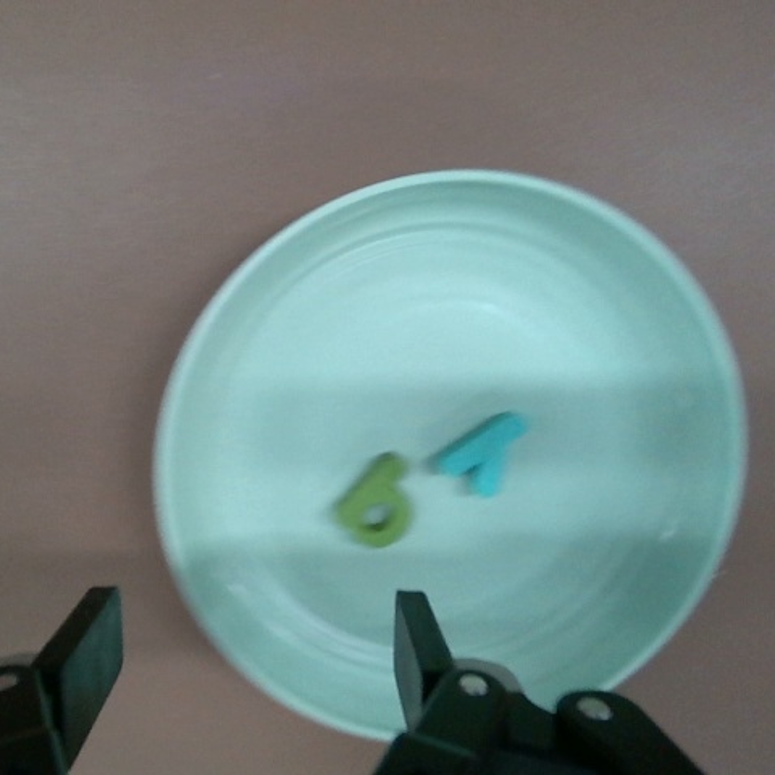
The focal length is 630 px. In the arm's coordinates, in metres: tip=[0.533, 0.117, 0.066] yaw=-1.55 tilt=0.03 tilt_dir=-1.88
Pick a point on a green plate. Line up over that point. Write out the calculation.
Green plate: pixel (267, 372)
Going straight down, the gripper lands at: (266, 531)
Offset right in the image ≈ 0.001 m
Offset up in the image ≈ 0.058 m
Image right, in the arm's axes = (cos(yaw), sin(yaw)) = (cos(-1.55), sin(-1.55)) = (0.021, -1.000)
Image up, in the arm's axes = (-sin(yaw), cos(yaw)) = (1.000, 0.021)
Move = offset right × image right + offset up × image up = 0.001 × (0.021, -1.000) + 0.058 × (1.000, 0.021) = (0.058, 0.000) m
Target = tip + move = (0.533, 0.117) + (0.058, 0.000) = (0.591, 0.117) m
Length of the move = √(0.058² + 0.000²) = 0.058 m
Already lined up (within 0.02 m)? 0.058 ≥ 0.02, so no
